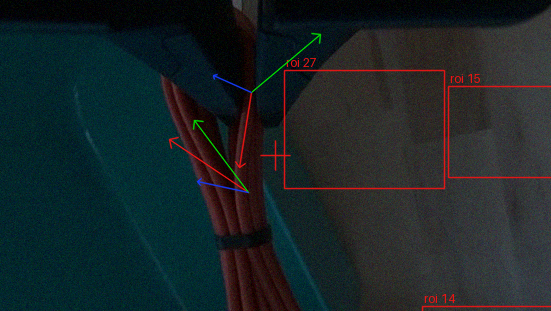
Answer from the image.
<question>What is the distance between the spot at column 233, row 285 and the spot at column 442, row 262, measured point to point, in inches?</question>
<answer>About 6.3 inches</answer>
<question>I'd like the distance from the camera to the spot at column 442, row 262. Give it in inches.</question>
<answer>About 8.4 inches</answer>
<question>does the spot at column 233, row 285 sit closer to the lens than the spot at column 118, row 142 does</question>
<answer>Yes</answer>
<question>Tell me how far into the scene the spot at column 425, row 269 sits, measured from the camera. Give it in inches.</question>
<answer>About 8.6 inches</answer>
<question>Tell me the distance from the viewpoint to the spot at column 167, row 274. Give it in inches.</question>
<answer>About 11.5 inches</answer>
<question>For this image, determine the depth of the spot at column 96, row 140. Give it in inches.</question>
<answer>About 11.4 inches</answer>
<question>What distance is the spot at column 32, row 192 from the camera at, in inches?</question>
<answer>About 10.0 inches</answer>
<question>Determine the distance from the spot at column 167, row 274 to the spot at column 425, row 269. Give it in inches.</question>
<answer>About 7.5 inches</answer>
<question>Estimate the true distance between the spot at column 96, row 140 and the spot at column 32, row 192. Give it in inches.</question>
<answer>About 2.3 inches</answer>
